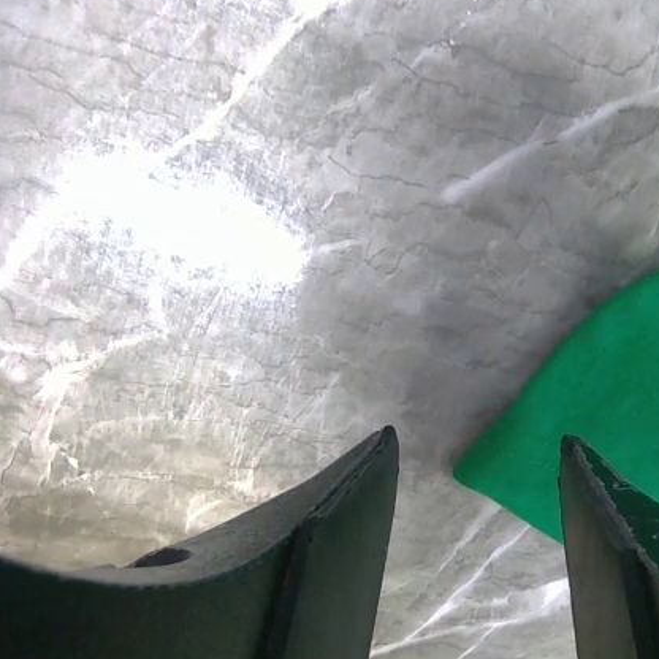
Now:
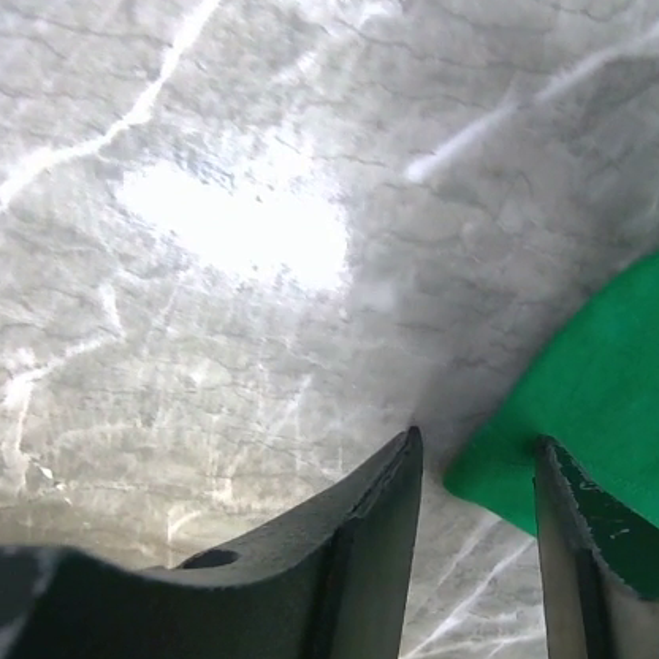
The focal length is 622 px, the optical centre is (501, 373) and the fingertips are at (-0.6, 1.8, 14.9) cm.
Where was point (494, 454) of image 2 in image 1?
[503, 448]
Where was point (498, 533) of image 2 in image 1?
[498, 521]
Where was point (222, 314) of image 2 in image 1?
[263, 314]
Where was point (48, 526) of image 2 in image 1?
[67, 515]
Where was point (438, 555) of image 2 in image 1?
[440, 542]
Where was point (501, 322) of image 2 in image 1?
[515, 328]
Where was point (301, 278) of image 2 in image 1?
[340, 283]
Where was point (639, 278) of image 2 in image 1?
[638, 293]
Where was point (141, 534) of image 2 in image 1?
[159, 523]
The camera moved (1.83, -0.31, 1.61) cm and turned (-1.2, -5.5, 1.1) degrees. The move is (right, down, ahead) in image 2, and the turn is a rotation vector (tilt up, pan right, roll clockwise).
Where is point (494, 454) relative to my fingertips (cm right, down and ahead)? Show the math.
Same point in image 1: (503, 448)
Lens distortion: small
Without the rotation = (503, 448) rotated by (1.2, 5.5, -1.1) degrees = (564, 435)
Parallax in x = 564 − 494 = 70 px
Pixels from centre = 564 − 501 = 63 px
Depth = (focal length × move right − pixels from centre × move ahead) ÷ parallax = (622 × 1.83 − 63 × 1.61) ÷ 70 = (1138.26 − 101.43) ÷ 70 = 1036.83 ÷ 70 = 14.8 cm
Right of the camera = (x − centre x) × depth ÷ focal length = (494 − 501) × 14.8 ÷ 622 = -0.2 cm
Down from the camera = (y − centre y) × depth ÷ focal length = (454 − 373) × 14.8 ÷ 622 = 1.9 cm
Offset = (right, down, depth) − fingertips = (-0.2, 1.9, 14.8) − (-0.6, 1.8, 14.9) = (0.4, 0.1, -0.1) cm
Between the fingers? yes
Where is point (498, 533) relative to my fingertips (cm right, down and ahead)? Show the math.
Same point in image 1: (498, 521)
Lens distortion: small
Without the rotation = (498, 521) rotated by (1.2, 5.5, -1.1) degrees = (560, 507)
Parallax in x = 560 − 498 = 62 px
Pixels from centre = 560 − 501 = 59 px
Depth = (focal length × move right − pixels from centre × move ahead) ÷ parallax = (622 × 1.83 − 59 × 1.61) ÷ 62 = (1138.26 − 94.99) ÷ 62 = 1043.27 ÷ 62 = 16.8 cm
Right of the camera = (x − centre x) × depth ÷ focal length = (498 − 501) × 16.8 ÷ 622 = -0.1 cm
Down from the camera = (y − centre y) × depth ÷ focal length = (533 − 373) × 16.8 ÷ 622 = 4.3 cm
Offset = (right, down, depth) − fingertips = (-0.1, 4.3, 16.8) − (-0.6, 1.8, 14.9) = (0.5, 2.5, 1.9) cm
Between the fingers? no
